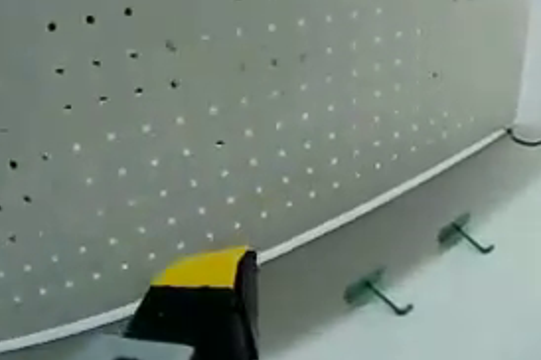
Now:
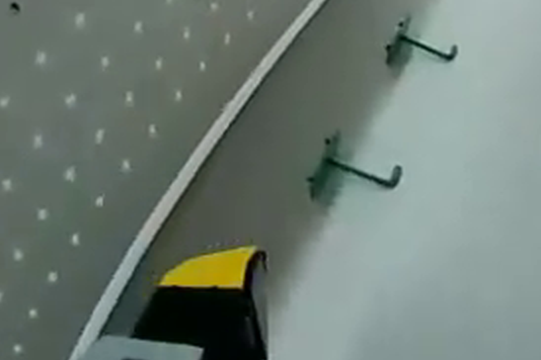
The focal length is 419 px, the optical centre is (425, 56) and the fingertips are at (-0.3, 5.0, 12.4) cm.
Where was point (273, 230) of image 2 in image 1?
[298, 314]
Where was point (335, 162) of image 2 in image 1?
[371, 286]
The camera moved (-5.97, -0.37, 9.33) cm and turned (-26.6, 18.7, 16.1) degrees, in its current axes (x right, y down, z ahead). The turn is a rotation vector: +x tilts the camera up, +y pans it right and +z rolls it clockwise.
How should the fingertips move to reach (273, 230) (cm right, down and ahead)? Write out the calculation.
Same point in image 1: (298, 314)
Lens distortion: too large to triangulate
Estimated depth ≈ 20.2 cm
Right of the camera ≈ -8.2 cm
Down from the camera ≈ 9.4 cm
From the fingertips = (right, down, depth) − fingertips = (-8.2, 9.4, 20.2) − (-0.3, 5.0, 12.4) = (-7.9, 4.4, 7.8) cm
Is that point where the fingertips would close? no
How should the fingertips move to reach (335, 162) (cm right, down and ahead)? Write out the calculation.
Same point in image 1: (371, 286)
Lens distortion: too large to triangulate
Estimated depth ≈ 22.5 cm
Right of the camera ≈ -5.0 cm
Down from the camera ≈ 5.9 cm
From the fingertips = (right, down, depth) − fingertips = (-5.0, 5.9, 22.5) − (-0.3, 5.0, 12.4) = (-4.7, 0.9, 10.1) cm
Is that point where the fingertips would close? no
